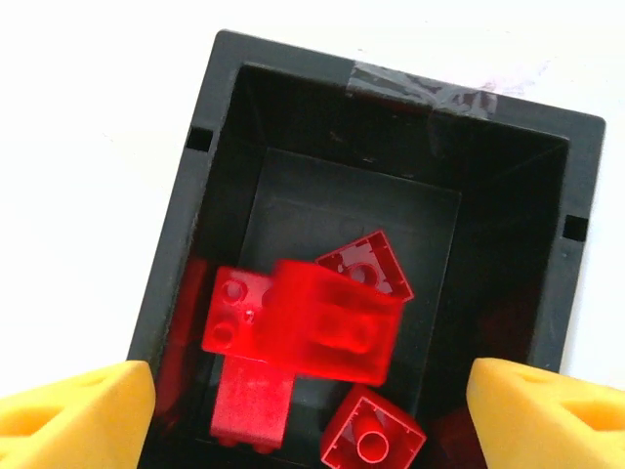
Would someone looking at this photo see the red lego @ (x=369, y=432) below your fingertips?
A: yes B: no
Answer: A
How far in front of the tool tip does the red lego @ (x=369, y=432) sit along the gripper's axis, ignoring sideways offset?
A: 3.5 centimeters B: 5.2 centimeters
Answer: A
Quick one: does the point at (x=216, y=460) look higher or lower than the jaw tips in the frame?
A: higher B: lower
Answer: B
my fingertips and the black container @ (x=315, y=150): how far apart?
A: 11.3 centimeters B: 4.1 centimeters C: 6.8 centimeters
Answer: A
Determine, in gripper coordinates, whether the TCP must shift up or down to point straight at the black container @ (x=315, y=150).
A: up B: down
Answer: A
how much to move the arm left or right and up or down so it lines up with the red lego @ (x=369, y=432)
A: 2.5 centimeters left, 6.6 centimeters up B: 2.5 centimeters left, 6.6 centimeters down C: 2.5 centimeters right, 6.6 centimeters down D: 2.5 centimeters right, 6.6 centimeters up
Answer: C
